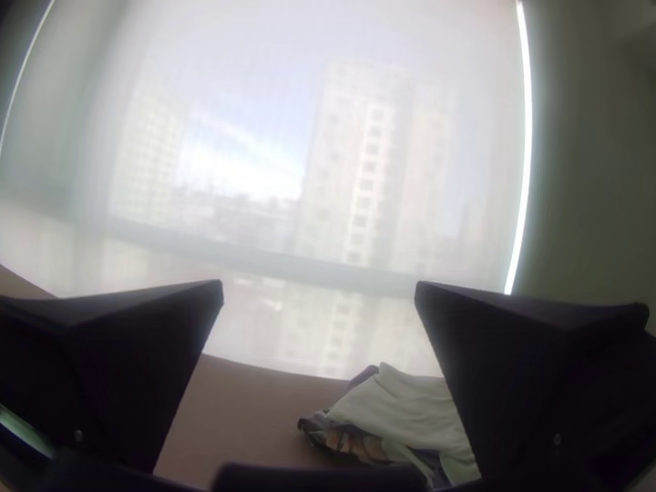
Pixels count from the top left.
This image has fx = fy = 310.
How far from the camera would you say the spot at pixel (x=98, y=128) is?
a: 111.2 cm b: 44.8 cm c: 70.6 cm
c: 70.6 cm
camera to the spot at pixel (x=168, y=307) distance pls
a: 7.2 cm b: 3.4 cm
a: 7.2 cm
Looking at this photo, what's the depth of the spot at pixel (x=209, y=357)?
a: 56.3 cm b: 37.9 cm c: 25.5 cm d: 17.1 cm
a: 56.3 cm
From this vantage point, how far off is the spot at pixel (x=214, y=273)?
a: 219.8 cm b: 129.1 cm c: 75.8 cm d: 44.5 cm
c: 75.8 cm
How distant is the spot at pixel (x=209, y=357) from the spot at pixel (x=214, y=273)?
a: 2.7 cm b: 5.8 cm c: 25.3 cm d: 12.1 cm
c: 25.3 cm
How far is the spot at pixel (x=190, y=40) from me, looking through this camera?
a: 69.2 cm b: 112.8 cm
a: 69.2 cm
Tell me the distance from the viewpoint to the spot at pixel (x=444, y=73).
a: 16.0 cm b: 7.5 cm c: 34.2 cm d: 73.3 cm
d: 73.3 cm
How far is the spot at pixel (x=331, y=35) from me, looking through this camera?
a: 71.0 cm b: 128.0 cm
a: 71.0 cm
